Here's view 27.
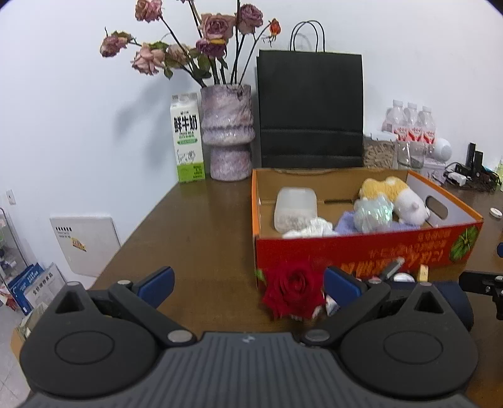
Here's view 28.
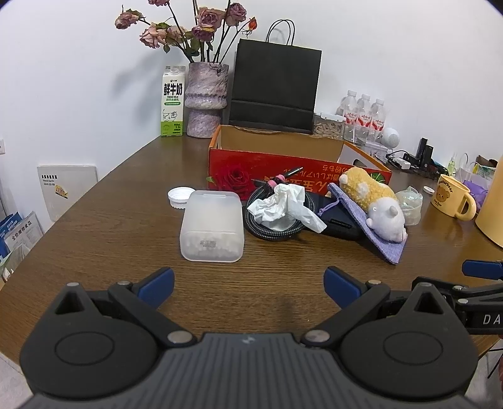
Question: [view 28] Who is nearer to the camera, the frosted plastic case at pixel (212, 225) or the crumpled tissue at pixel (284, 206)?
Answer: the frosted plastic case

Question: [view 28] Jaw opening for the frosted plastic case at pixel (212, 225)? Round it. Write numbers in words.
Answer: six centimetres

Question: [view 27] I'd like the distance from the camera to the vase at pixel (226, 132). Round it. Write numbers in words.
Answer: fifty-three centimetres

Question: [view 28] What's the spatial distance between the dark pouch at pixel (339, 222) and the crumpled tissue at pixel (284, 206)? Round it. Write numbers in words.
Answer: eight centimetres

